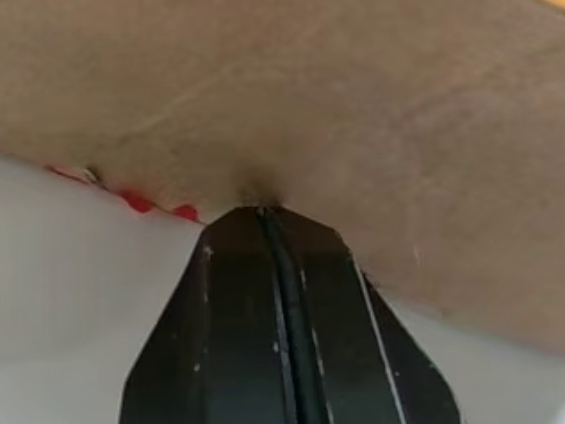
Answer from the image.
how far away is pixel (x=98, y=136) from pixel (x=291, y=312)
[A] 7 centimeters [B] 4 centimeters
[B]
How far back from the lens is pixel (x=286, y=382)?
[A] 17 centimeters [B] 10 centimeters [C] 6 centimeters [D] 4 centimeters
[C]
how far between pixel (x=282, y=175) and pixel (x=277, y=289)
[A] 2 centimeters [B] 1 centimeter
[A]
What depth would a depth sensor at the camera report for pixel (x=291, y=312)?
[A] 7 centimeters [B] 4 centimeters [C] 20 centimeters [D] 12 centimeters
[A]
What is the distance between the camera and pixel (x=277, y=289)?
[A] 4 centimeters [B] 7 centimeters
[B]
